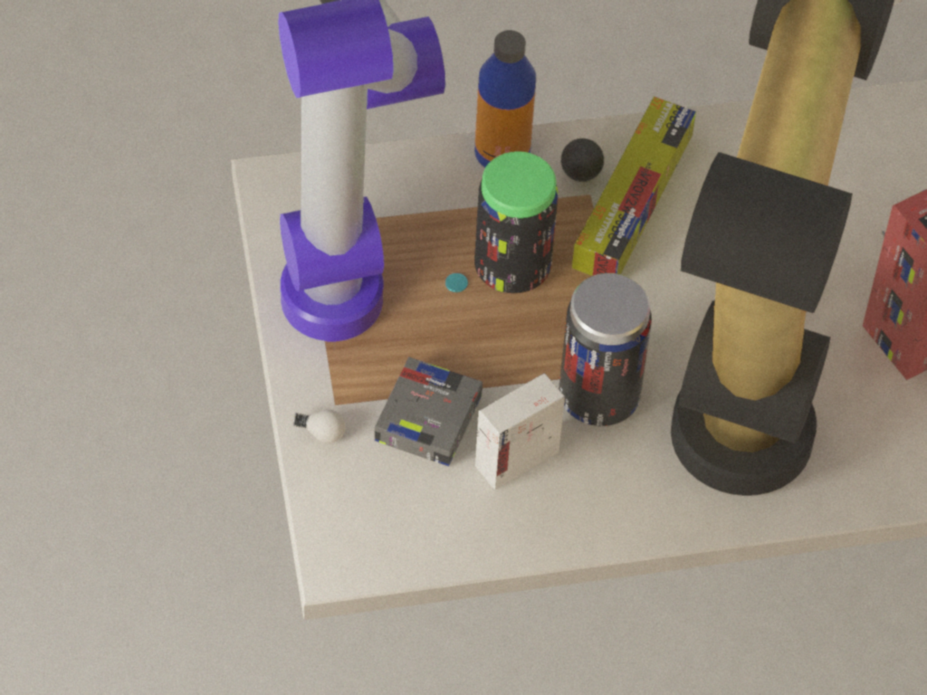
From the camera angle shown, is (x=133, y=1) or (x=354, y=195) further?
(x=133, y=1)

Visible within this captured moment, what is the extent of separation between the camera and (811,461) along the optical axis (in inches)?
107.80

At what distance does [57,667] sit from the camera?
333.6 cm

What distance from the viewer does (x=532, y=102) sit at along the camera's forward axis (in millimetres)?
2851

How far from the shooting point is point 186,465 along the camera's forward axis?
137.46 inches

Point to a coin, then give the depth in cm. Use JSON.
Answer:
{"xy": [456, 282], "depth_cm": 283.7}

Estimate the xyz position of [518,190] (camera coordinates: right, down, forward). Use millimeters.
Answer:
(50, -144, 2734)

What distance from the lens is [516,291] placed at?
111.21 inches

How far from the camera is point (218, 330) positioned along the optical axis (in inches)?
141.78

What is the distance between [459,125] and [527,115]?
37.06 inches

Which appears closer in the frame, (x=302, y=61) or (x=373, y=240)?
(x=302, y=61)

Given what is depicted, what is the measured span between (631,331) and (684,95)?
1.245m

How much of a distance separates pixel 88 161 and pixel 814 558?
1.042m

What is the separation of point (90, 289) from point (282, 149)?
0.317m

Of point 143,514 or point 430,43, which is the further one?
point 143,514

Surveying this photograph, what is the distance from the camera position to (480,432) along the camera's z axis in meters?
2.669

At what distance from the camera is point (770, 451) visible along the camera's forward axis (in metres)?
2.702

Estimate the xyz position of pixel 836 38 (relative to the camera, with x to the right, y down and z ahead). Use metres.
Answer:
(0.319, -0.265, 2.551)
